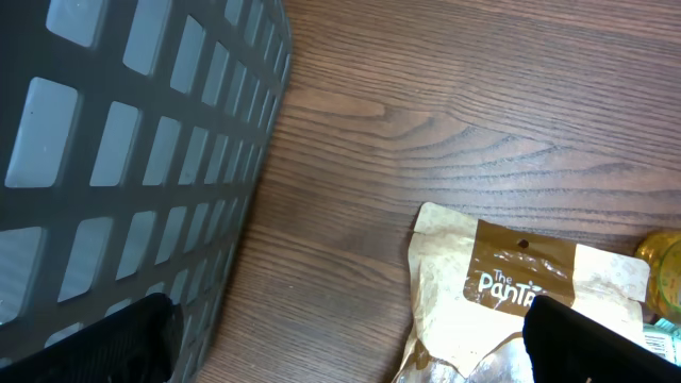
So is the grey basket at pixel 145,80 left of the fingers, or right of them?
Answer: Left
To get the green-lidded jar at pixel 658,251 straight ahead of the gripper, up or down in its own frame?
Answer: Down
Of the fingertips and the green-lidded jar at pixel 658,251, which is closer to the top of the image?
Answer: The green-lidded jar at pixel 658,251
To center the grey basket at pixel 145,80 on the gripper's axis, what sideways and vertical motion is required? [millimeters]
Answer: 64 millimeters left and 56 millimeters up
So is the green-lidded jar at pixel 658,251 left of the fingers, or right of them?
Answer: Right
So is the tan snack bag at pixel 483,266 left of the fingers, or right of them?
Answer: Right
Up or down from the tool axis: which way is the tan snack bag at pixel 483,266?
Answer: Down
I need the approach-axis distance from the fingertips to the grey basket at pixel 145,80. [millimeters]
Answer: 47 millimeters
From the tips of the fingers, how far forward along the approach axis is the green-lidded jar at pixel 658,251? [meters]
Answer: 0.119 meters
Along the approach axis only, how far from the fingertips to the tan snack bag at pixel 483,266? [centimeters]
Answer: 12.2 centimeters
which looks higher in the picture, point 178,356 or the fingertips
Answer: The fingertips
